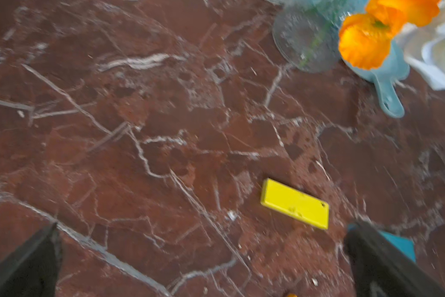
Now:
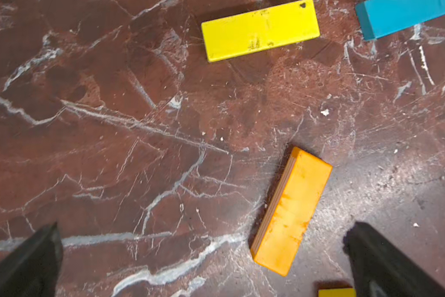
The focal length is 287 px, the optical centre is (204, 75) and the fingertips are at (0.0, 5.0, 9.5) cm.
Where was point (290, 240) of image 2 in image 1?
out of view
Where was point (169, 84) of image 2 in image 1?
[233, 201]
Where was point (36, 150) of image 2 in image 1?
[139, 189]
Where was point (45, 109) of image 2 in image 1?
[159, 168]
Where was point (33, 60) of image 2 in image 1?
[168, 137]
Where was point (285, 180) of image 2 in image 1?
out of view
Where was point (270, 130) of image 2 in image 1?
[279, 272]
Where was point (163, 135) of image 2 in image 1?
[216, 231]
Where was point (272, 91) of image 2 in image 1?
[289, 246]
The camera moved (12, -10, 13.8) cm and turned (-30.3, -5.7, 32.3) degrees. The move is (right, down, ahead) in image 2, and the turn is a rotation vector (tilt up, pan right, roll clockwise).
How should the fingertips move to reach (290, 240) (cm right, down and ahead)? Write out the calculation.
Match in image 1: out of view, so can't triangulate
Depth ~ 22.0 cm
Right of the camera ~ 6.6 cm
Down from the camera ~ 11.8 cm
Offset = (right, down, depth) - fingertips = (6.6, 11.8, 22.0) - (0.0, 5.0, 9.5) = (6.6, 6.8, 12.5) cm
Between the fingers? no
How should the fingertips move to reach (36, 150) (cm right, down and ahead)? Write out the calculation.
Match in image 1: (139, 189)
Lens distortion: small
Without the rotation = (139, 189) rotated by (30.3, 5.7, -32.3) degrees = (196, 46)
Shift in x = 196 - 36 = 160 px
Pixels from centre = 196 - 204 = -8 px
Depth = (focal length * move right - pixels from centre * move ahead) / shift = (287 * 12 - (-8) * 13.8) / 160 = (3444 - (-110.4)) / 160 = 3554.4 / 160 = 22.2 cm
Right of the camera ~ -13.0 cm
Down from the camera ~ 5.4 cm
Offset = (right, down, depth) - fingertips = (-13.0, 5.4, 22.2) - (0.0, 5.0, 9.5) = (-13.0, 0.4, 12.7) cm
Between the fingers? no
